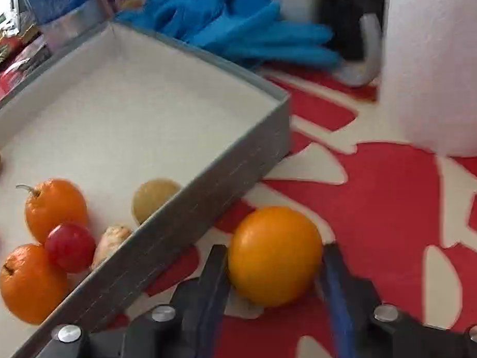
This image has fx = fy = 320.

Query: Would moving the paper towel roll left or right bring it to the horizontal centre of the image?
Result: left
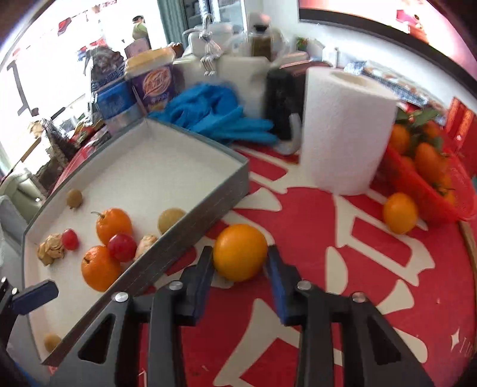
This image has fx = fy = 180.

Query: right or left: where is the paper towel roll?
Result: right
